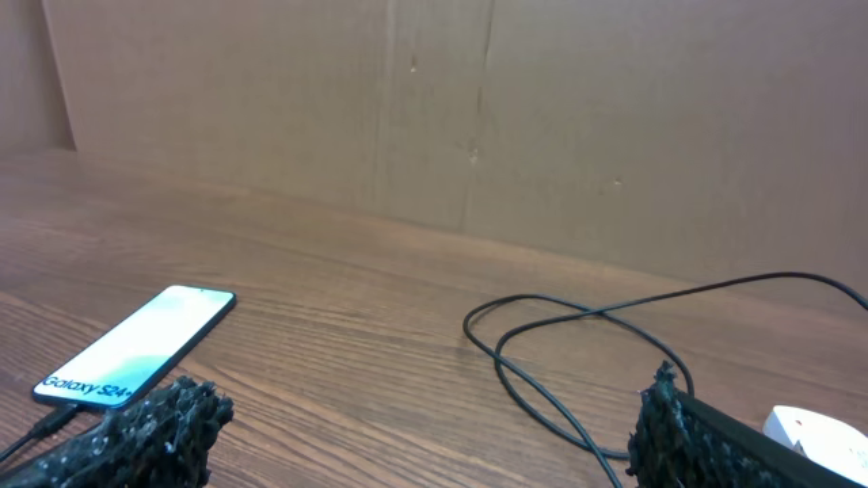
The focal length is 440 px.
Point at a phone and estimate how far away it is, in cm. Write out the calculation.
Pixel: (110, 374)
Edges: (73, 402), (221, 291)
Apparent span = sqrt((221 - 73)**2 + (402 - 291)**2) = 185 px
Actual span ~ 15.3 cm
Distance = focal length * actual span / apparent span = 440 * 15.3 / 185 = 36.4 cm
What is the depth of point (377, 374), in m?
0.372
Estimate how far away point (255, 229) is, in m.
0.614
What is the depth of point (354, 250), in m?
0.581
